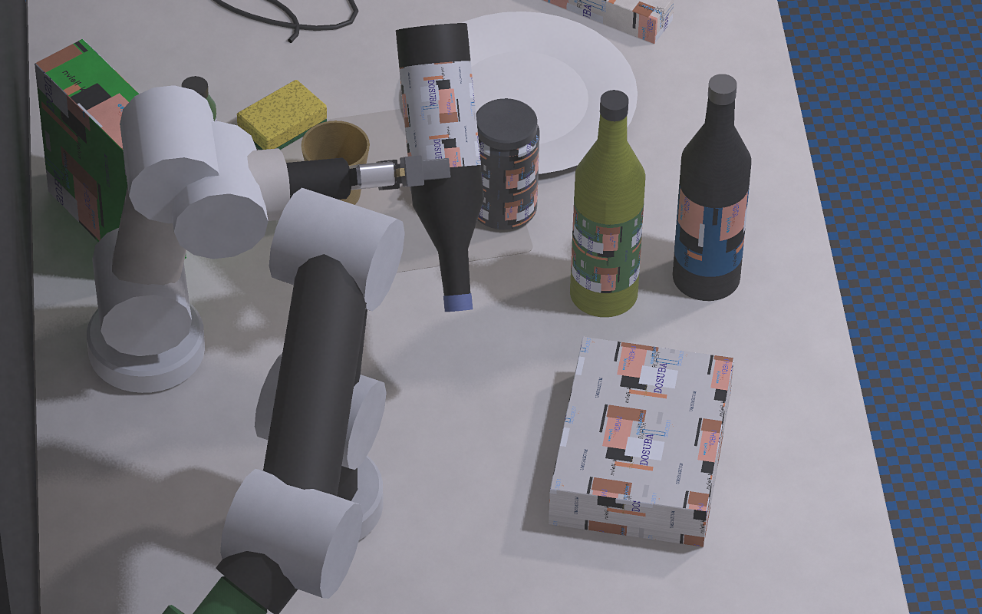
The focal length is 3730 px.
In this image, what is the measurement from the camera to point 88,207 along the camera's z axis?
4.158 metres

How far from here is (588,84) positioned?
14.290ft

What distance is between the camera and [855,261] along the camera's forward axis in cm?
519.3

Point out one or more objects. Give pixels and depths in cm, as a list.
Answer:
- jar (508, 163): 411.7 cm
- sponge (282, 117): 427.9 cm

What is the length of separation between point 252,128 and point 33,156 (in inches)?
9.96

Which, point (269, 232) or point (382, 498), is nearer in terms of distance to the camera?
point (382, 498)

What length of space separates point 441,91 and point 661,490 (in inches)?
18.71

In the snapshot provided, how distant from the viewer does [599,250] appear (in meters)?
4.041

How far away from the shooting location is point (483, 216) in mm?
4193

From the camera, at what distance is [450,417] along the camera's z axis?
158.25 inches

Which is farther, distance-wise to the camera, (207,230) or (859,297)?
(859,297)

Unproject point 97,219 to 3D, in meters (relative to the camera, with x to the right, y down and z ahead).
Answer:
(-0.438, -0.097, 4.153)

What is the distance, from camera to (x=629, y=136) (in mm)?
4307

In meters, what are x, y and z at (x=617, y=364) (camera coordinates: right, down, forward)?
(0.136, 0.061, 3.996)

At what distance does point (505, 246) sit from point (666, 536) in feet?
1.481

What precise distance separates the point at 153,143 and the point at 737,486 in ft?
2.368

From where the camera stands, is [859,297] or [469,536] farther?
[859,297]

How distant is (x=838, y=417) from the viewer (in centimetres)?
402.8
